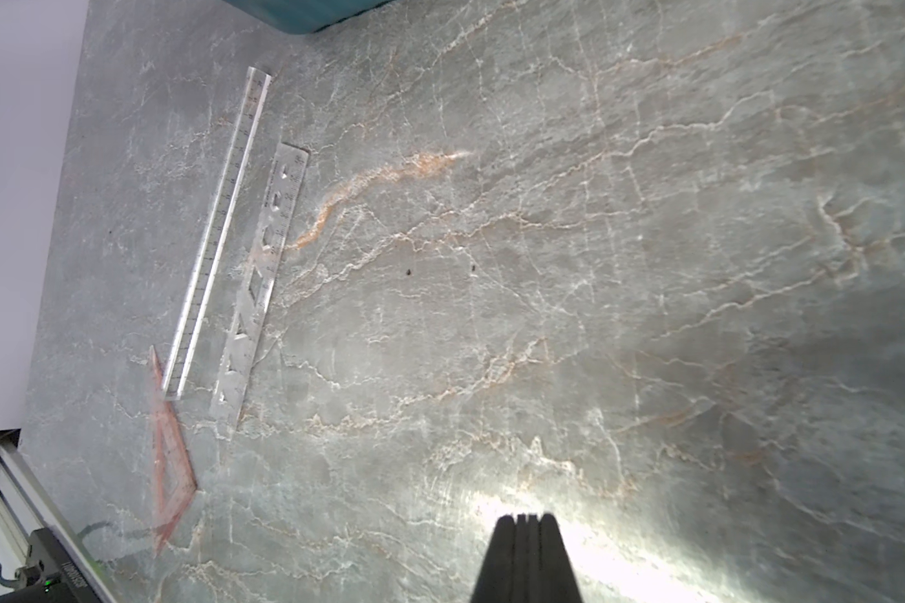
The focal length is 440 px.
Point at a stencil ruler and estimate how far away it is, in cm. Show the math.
Location: (290, 157)
Edge pixels: (220, 419), (294, 147)
Apparent span = sqrt((294 - 220)**2 + (419 - 147)**2) = 282 px
Real span ~ 15.9 cm
Distance = focal length * real span / apparent span = 440 * 15.9 / 282 = 24.8 cm
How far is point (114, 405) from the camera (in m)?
0.350
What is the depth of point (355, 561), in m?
0.196
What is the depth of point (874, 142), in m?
0.114
